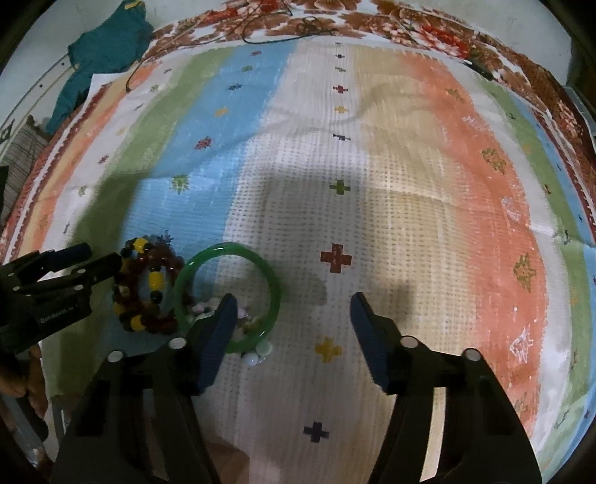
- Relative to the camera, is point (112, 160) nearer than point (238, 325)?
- no
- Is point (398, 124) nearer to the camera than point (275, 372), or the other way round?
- Point (275, 372) is in front.
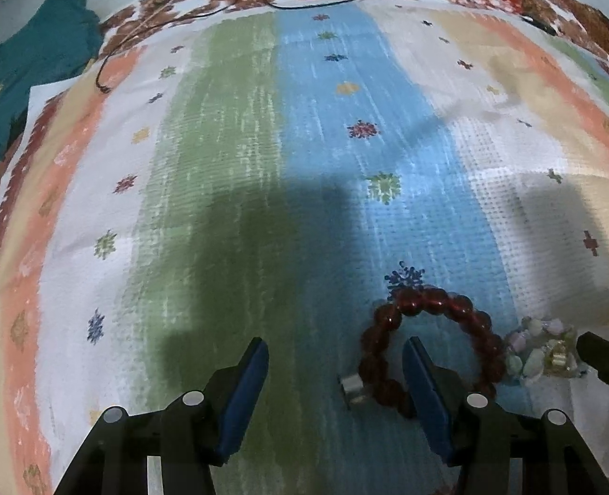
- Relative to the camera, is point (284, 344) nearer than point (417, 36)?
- yes
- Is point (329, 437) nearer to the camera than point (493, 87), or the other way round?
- Point (329, 437) is in front.
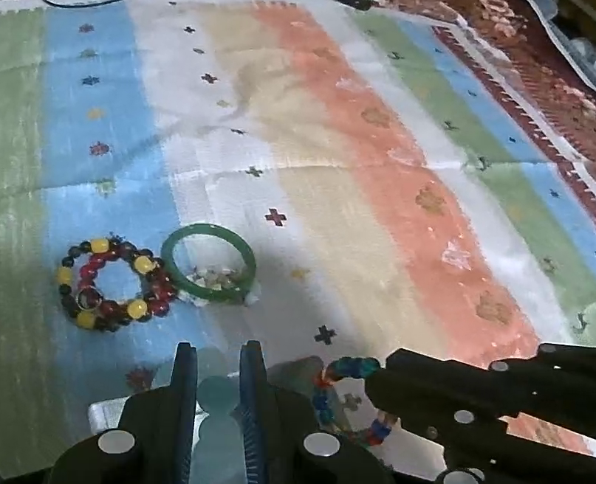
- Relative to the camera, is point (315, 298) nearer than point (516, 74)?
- yes
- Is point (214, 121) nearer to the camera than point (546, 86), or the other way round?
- Point (214, 121) is in front.
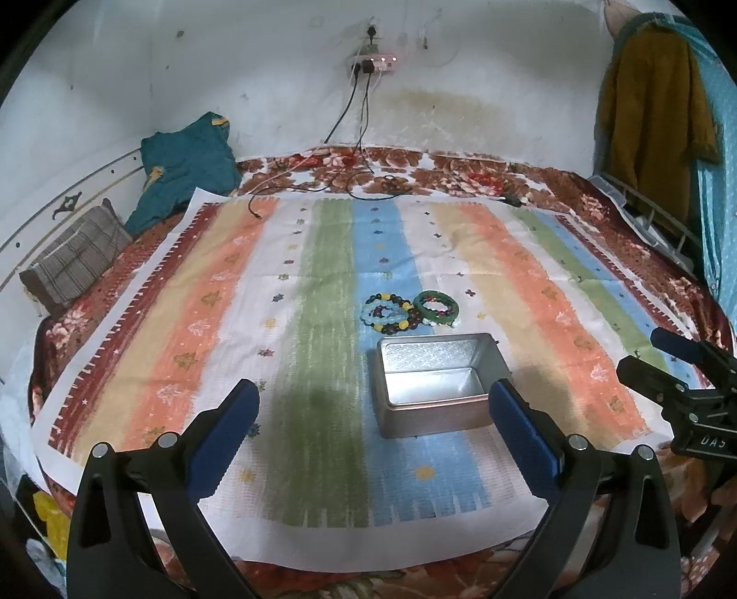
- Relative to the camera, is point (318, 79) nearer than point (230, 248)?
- no
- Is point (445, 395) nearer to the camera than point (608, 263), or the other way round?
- Point (445, 395) is in front.
